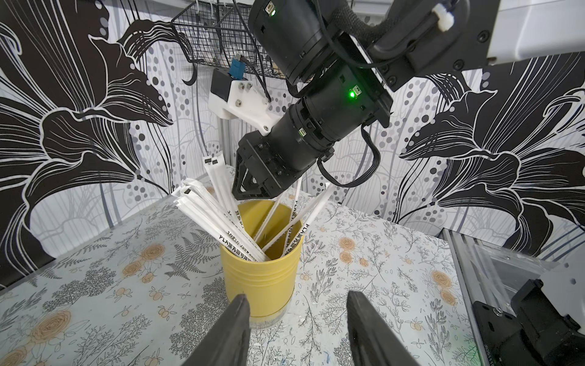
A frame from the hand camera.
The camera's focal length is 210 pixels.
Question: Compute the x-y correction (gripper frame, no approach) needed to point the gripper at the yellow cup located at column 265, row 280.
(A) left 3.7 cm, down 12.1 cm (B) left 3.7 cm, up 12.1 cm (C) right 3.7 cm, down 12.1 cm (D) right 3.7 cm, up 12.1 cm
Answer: A

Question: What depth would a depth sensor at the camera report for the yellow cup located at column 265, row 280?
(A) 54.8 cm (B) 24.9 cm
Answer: B

